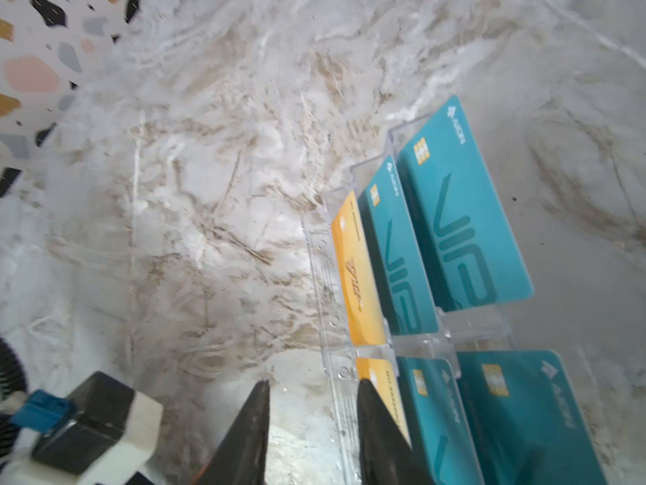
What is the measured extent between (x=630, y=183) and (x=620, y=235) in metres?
0.036

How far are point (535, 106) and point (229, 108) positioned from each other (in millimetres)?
294

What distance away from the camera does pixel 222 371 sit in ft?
0.787

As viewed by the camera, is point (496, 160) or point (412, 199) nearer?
point (412, 199)

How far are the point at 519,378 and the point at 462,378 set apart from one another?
0.026 metres

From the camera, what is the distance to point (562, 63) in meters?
0.221

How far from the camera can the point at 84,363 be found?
0.285 metres

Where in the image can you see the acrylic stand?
(319, 269)

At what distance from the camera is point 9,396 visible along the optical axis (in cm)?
12.4

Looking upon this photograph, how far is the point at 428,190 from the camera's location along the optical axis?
0.454ft

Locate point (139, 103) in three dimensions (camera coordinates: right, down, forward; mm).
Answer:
(-250, -176, 359)

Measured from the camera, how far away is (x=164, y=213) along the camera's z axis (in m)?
0.301

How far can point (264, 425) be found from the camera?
3.24 inches

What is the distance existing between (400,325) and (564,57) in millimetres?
246

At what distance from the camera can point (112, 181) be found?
339mm

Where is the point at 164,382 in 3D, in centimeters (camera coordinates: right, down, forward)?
(-15.1, 12.4, 25.4)

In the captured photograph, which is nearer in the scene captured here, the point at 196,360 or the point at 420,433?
the point at 420,433

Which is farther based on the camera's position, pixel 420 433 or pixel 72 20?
pixel 72 20
